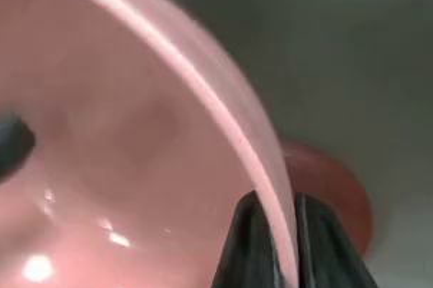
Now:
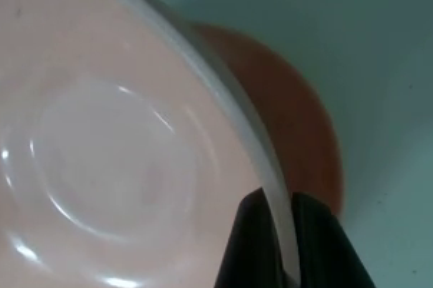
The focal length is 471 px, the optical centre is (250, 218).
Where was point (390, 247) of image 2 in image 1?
[400, 272]
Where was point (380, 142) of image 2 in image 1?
[398, 217]
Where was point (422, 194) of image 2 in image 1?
[420, 247]
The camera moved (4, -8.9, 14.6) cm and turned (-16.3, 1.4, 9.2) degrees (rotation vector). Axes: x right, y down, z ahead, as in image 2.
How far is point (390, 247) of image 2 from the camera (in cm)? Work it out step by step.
Same point in image 1: (400, 272)
Lens distortion: small
Corrected for the turn = (400, 272) rotated by (16.3, -1.4, -9.2) degrees = (385, 113)
Shift in y = 113 - 247 = -134 px
Pixels from centre = 113 - 218 = -105 px
Depth = (focal length * move down - pixels from centre * move ahead) / shift = (471 * (-8.9) - (-105) * 14.6) / (-134) = (-4191.9 - (-1533)) / (-134) = -2658.9 / (-134) = 19.8 cm
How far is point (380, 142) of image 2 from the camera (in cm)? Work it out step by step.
Same point in image 1: (398, 217)
Lens distortion: small
Corrected for the turn = (398, 217) rotated by (16.3, -1.4, -9.2) degrees = (379, 56)
Shift in y = 56 - 142 = -86 px
Pixels from centre = 56 - 218 = -162 px
Depth = (focal length * move down - pixels from centre * move ahead) / shift = (471 * (-8.9) - (-162) * 14.6) / (-86) = (-4191.9 - (-2365.2)) / (-86) = -1826.7 / (-86) = 21.2 cm
